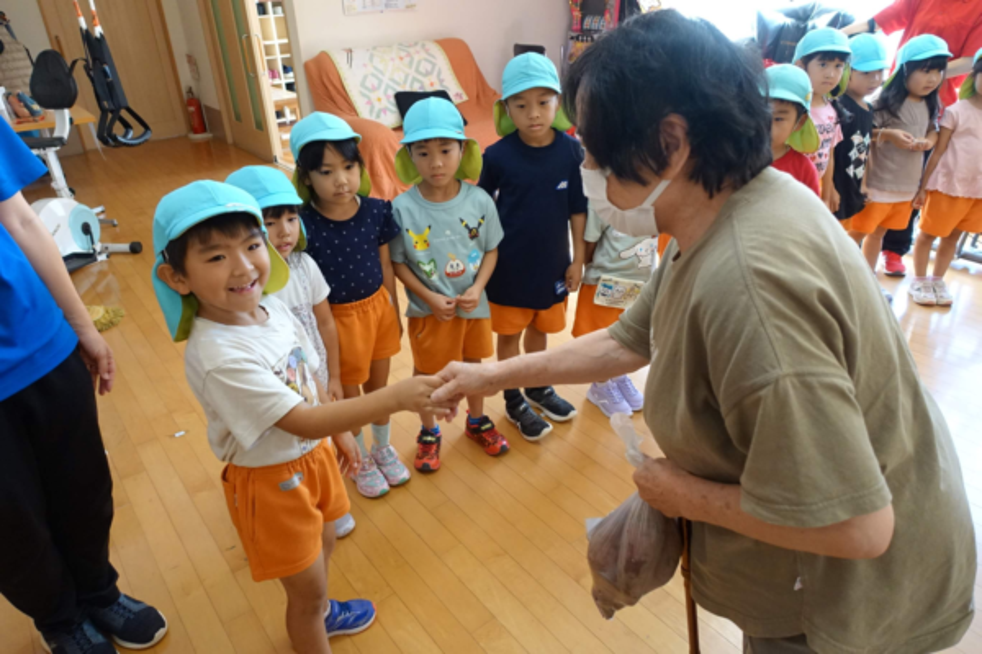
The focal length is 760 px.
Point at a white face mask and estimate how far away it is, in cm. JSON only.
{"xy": [616, 215], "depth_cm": 103.0}
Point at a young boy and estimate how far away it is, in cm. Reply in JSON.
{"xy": [534, 226], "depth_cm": 199.5}
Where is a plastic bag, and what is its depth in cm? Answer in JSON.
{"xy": [630, 543], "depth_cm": 115.6}
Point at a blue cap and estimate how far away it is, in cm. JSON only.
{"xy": [185, 219], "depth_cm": 114.5}
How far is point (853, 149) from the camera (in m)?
2.604
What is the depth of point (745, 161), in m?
0.893
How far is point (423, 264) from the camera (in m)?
1.892
